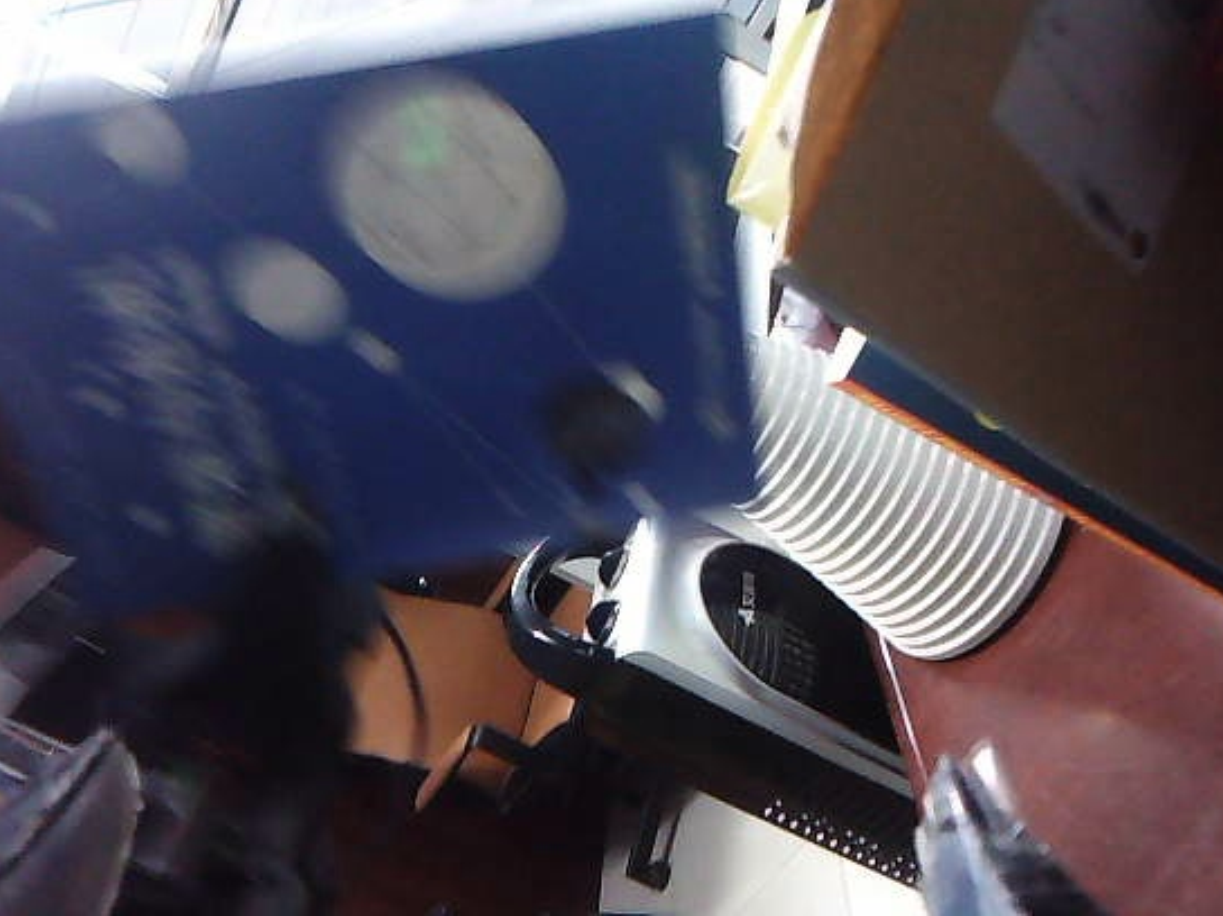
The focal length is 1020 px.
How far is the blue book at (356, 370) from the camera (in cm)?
31.6
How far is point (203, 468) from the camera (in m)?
0.318
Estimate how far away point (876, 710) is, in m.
0.688
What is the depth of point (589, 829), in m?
2.661
